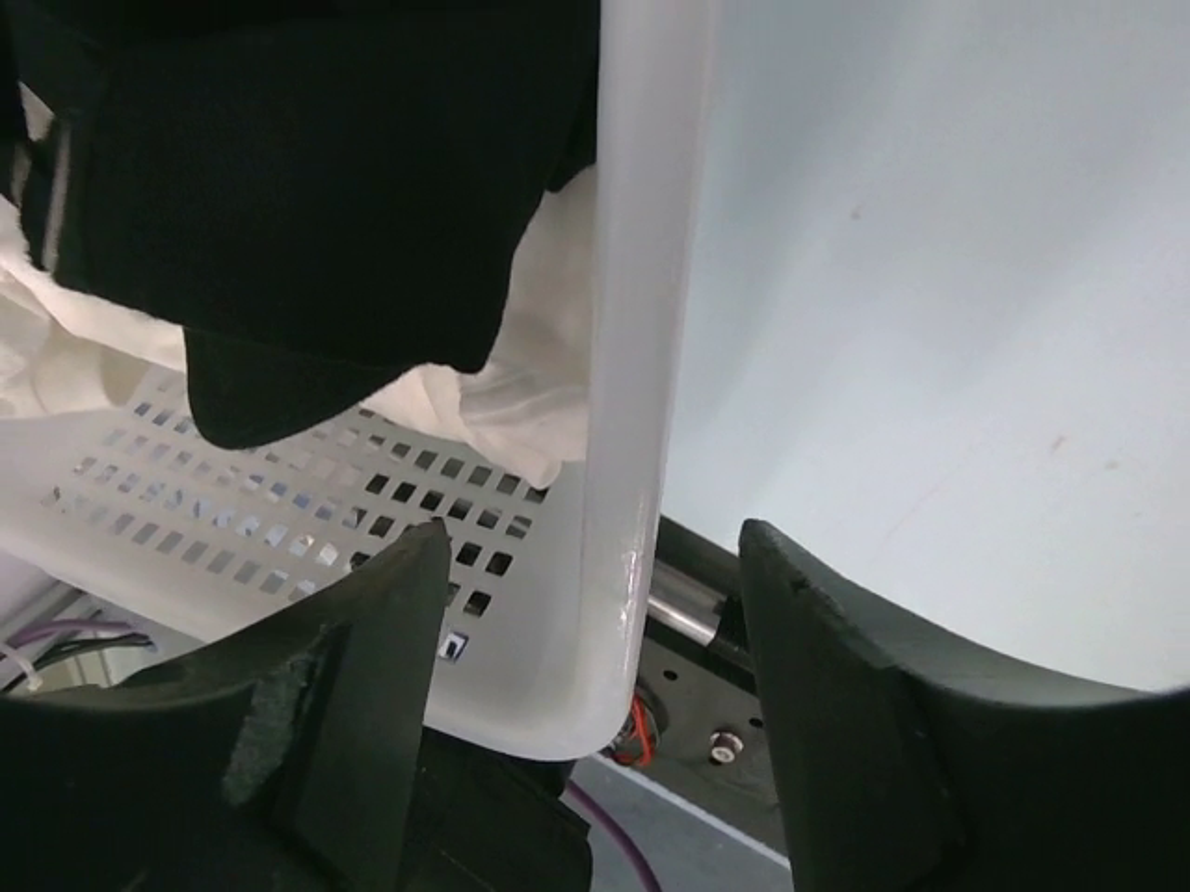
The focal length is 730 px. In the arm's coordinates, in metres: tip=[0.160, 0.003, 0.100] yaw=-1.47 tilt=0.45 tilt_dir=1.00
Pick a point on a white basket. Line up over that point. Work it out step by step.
White basket: at (642, 279)
Where the gripper would land: (703, 344)
Error right in the image ≈ 0.014 m (measured in the arm's xy plane; from this camera angle, the point appears left of the landing spot)
Error up in the image ≈ 0.063 m
Image right, in the arm's axes = (cos(yaw), sin(yaw)) = (cos(-1.47), sin(-1.47)) = (0.101, -0.995)
Image up, in the arm's axes = (-sin(yaw), cos(yaw)) = (0.995, 0.101)
Move = error right * image right + error up * image up = 0.014 * (0.101, -0.995) + 0.063 * (0.995, 0.101) = (0.064, -0.008) m
Target = tip + move = (0.160, 0.003) + (0.064, -0.008) = (0.224, -0.005) m
Length of the move = sqrt(0.064^2 + (-0.008)^2) = 0.064 m
Lined up already (within 0.02 m)? 0.064 >= 0.02, so no
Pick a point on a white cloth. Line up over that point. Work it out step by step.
White cloth: at (521, 381)
Where the gripper would land: (703, 344)
Error right in the image ≈ -0.037 m
Error up in the image ≈ 0.006 m (measured in the arm's xy plane; from this camera angle, the point appears below the landing spot)
Image right, in the arm's axes = (cos(yaw), sin(yaw)) = (cos(-1.47), sin(-1.47)) = (0.101, -0.995)
Image up, in the arm's axes = (-sin(yaw), cos(yaw)) = (0.995, 0.101)
Move = error right * image right + error up * image up = -0.037 * (0.101, -0.995) + 0.006 * (0.995, 0.101) = (0.002, 0.037) m
Target = tip + move = (0.160, 0.003) + (0.002, 0.037) = (0.162, 0.040) m
Length of the move = sqrt(0.002^2 + 0.037^2) = 0.037 m
Lined up already (within 0.02 m)? 0.037 >= 0.02, so no
